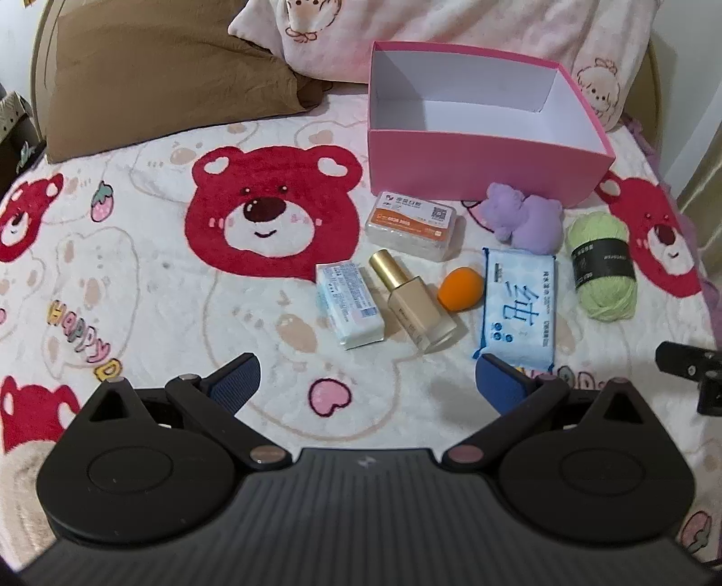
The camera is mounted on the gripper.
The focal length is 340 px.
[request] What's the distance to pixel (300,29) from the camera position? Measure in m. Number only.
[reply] 0.369
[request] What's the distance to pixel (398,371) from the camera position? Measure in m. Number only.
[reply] 0.300
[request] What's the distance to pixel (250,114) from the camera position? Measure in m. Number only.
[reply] 0.445
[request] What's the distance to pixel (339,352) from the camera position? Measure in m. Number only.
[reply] 0.309
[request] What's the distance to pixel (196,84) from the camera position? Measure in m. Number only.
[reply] 0.411
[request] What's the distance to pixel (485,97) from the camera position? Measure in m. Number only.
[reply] 0.446
